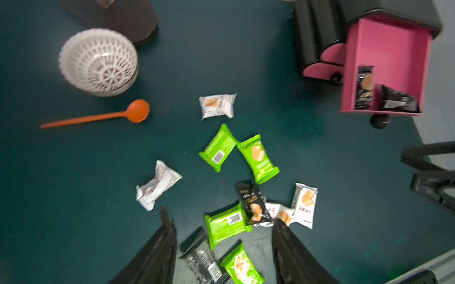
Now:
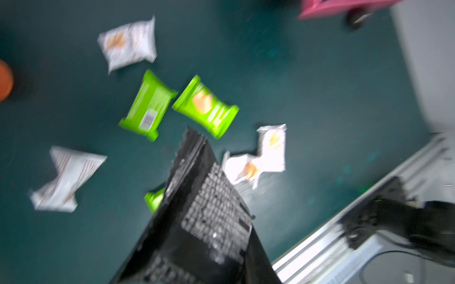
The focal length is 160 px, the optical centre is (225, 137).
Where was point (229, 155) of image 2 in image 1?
[266, 200]
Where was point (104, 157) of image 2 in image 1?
[181, 176]
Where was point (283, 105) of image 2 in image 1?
[316, 170]
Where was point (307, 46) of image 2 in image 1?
[338, 130]
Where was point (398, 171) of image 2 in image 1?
[429, 266]
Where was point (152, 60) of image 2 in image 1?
[229, 118]
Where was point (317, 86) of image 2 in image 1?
[346, 161]
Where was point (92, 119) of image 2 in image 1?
[181, 147]
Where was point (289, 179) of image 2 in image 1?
[317, 238]
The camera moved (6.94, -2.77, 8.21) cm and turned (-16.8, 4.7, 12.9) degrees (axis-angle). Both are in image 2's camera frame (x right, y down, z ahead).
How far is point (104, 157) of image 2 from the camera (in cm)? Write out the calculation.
Match in image 1: (181, 176)
Lens distortion: small
With the camera's turn undone = (181, 176) rotated by (16.8, -4.7, -12.9) degrees = (173, 139)
Disparity in x = 173 - 104 = 69 px
Pixels from centre = 173 - 225 = -52 px
Depth = (focal length * move right - pixels from centre * move ahead) / disparity = (160 * 6.94 - (-52) * 8.21) / 69 = (1110.4 - (-426.92)) / 69 = 1537.32 / 69 = 22.3 cm
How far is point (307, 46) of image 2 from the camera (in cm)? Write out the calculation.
Match in image 1: (338, 130)
Lens distortion: small, but non-square pixels can throw off triangulation
Estimated depth ~ 32.0 cm
